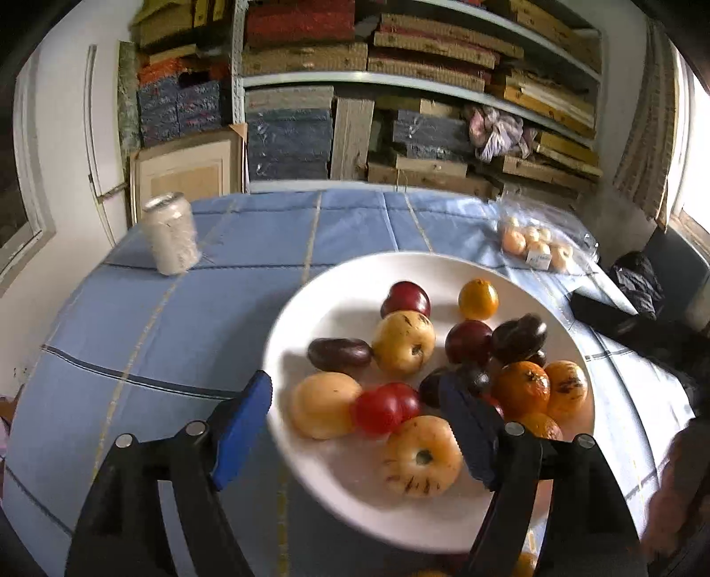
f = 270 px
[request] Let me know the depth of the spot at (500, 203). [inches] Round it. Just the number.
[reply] 15
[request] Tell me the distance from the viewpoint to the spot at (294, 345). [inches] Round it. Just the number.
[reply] 7
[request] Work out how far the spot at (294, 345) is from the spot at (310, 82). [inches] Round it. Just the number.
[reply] 48
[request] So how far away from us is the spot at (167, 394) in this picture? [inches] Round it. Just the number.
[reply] 7
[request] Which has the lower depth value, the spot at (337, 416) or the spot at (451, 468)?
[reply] spot at (451, 468)
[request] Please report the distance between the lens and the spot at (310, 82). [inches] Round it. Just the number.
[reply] 35
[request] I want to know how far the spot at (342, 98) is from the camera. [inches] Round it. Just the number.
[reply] 37
